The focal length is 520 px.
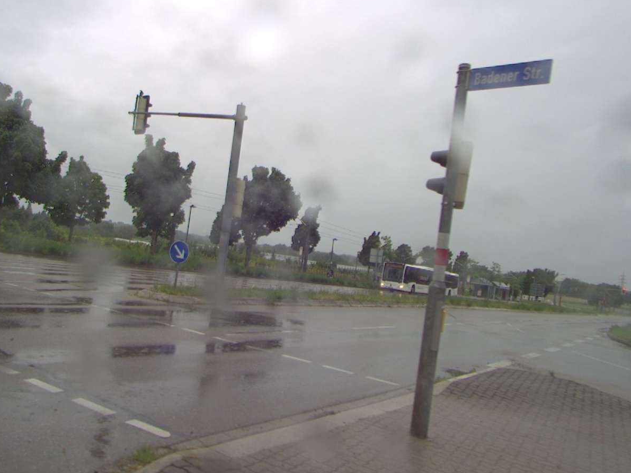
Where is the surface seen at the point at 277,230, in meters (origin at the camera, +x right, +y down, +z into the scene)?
(-3.50, -0.57, 47.19)

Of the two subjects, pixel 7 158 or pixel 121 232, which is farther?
pixel 7 158

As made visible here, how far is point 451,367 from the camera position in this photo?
963 centimetres

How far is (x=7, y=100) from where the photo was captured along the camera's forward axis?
1242 inches

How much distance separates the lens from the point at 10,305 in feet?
28.9

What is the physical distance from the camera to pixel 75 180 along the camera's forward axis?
48.5 m

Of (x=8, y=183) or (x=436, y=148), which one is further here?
(x=8, y=183)

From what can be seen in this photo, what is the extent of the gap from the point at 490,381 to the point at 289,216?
38932 mm

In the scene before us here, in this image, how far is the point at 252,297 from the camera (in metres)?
15.5

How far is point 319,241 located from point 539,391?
6885 cm

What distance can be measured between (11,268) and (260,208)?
97.2 ft

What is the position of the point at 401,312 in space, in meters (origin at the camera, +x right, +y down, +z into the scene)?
(3.38, 2.92, 21.26)

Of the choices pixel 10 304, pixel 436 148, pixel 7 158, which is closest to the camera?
pixel 436 148

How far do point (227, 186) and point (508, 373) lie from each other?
30.5ft

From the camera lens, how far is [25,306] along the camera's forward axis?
29.2ft

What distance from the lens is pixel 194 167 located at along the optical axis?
39.0 meters

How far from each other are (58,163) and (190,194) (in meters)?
9.81

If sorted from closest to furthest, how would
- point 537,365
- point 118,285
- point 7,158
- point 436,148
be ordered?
point 436,148, point 537,365, point 118,285, point 7,158

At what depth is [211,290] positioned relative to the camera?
1486cm

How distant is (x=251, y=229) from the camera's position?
4529cm

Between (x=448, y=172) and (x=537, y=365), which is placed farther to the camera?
(x=537, y=365)

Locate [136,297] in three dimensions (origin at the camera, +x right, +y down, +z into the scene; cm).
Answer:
(-457, 150, 1290)

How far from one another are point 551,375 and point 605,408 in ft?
6.16
